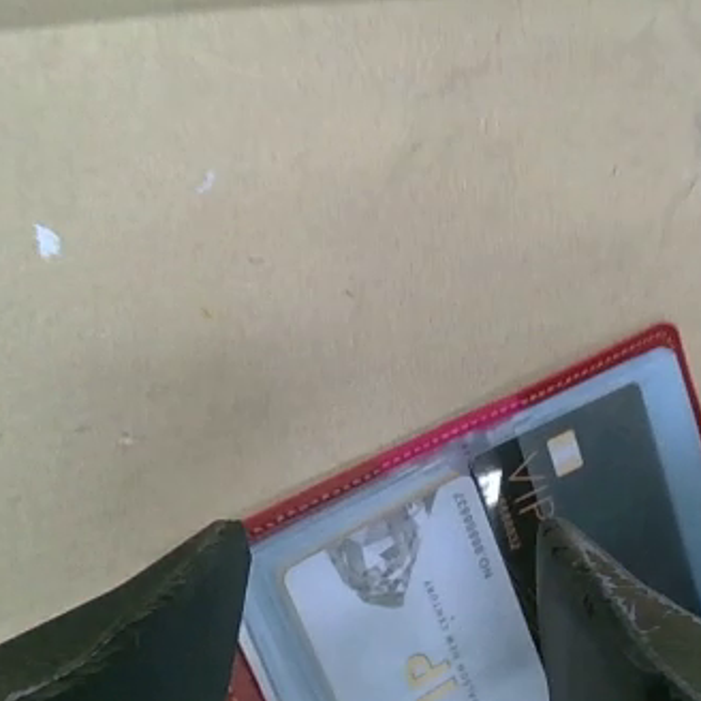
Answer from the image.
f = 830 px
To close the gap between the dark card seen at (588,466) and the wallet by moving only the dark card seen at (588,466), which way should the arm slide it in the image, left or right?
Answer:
left
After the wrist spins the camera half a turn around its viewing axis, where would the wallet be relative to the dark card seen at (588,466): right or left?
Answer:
right
